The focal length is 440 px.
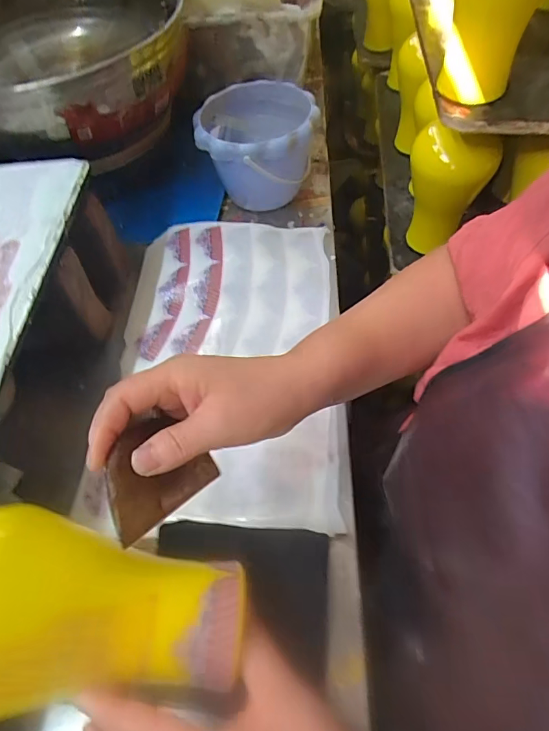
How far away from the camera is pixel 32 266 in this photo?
1.342 feet

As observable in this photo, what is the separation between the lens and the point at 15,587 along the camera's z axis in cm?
23.6

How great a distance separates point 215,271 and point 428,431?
377mm

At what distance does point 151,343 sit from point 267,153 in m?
0.263

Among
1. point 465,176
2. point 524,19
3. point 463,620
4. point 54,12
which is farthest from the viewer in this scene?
point 54,12

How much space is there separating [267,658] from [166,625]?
61mm

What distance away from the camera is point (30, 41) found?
746 mm

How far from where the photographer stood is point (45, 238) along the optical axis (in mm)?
426

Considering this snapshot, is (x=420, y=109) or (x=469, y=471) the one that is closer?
(x=469, y=471)

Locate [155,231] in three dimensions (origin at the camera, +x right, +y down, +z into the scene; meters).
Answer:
(-0.186, -0.210, 0.692)

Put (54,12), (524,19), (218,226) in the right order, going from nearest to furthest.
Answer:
(524,19) → (218,226) → (54,12)

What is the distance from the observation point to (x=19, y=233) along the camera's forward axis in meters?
0.435

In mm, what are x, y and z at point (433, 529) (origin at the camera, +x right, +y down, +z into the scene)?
(90, 93, 250)

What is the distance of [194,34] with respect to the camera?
27.60 inches

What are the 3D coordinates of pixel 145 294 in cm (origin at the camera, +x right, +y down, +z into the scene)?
(-18.3, -10.1, 63.0)

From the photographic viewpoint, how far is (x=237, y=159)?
20.85 inches

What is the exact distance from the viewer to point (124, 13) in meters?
0.665

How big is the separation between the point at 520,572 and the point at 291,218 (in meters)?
0.530

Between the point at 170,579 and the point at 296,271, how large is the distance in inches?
16.19

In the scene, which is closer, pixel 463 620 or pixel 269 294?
pixel 463 620

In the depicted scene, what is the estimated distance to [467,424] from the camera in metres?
0.241

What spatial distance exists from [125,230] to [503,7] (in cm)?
51.2

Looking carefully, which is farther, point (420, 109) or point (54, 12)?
point (54, 12)
